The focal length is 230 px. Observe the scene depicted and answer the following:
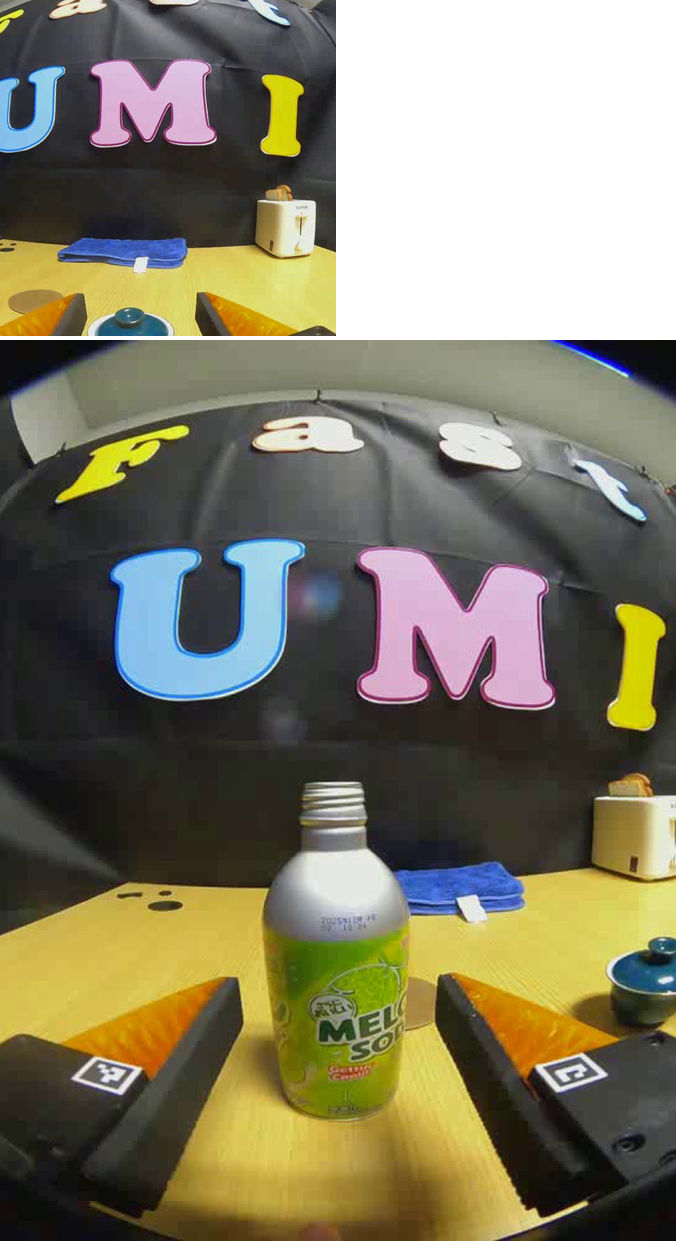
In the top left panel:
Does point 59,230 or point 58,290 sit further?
point 59,230

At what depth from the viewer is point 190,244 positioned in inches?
27.80

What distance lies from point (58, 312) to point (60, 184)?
2.070ft

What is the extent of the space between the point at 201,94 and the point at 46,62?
539mm

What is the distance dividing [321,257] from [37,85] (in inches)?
41.77

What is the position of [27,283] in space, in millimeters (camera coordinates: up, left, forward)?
(-259, 285, 327)

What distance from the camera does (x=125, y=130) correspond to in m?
0.653

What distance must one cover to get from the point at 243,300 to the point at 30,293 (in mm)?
380

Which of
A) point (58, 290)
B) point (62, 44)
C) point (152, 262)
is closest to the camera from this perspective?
point (58, 290)

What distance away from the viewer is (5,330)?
2.33 inches

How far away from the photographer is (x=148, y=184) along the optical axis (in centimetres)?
68.0

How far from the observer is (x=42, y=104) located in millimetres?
617

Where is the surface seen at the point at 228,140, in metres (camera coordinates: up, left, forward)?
(0.103, -0.191, 0.682)

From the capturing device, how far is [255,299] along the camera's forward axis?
0.296 m

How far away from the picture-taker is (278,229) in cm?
53.9

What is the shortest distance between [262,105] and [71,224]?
2.575 ft

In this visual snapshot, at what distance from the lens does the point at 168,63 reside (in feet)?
2.133

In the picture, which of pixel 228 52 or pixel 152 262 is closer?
pixel 152 262

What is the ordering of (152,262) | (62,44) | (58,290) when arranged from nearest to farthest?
(58,290) → (152,262) → (62,44)

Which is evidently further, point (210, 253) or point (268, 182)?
point (268, 182)

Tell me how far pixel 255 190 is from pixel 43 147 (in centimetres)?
72.2

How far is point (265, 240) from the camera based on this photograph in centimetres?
60.9

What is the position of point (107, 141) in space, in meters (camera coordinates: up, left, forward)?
(0.094, 0.179, 0.651)
